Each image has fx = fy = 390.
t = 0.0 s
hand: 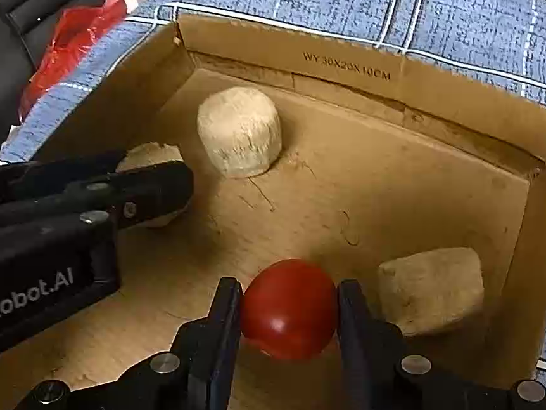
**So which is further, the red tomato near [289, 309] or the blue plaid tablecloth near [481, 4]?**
the blue plaid tablecloth

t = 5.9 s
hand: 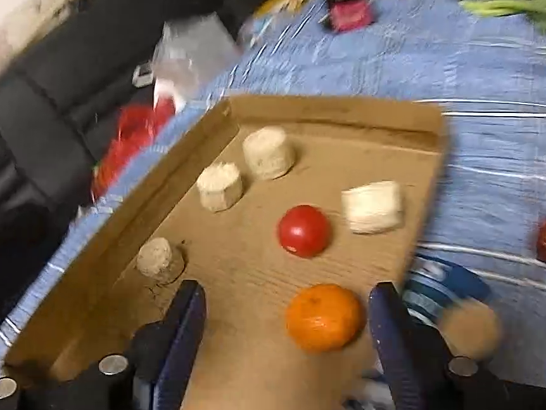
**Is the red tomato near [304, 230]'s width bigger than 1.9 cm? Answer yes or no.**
yes

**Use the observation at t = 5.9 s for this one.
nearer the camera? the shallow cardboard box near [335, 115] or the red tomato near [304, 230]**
the red tomato

